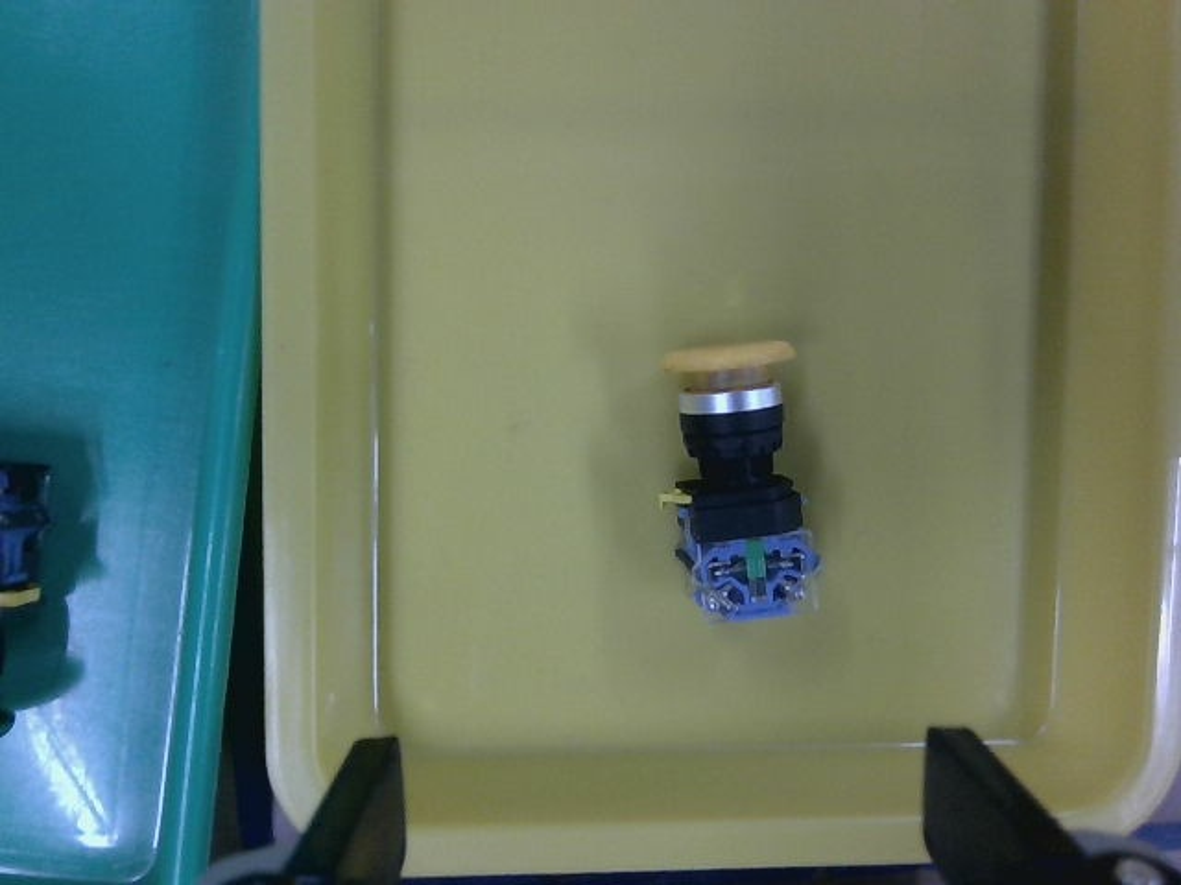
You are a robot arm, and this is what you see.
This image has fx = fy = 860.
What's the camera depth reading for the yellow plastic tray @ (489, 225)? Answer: Close to 25.5 centimeters.
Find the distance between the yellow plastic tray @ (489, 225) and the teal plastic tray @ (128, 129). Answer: I'd say 10.7 centimeters.
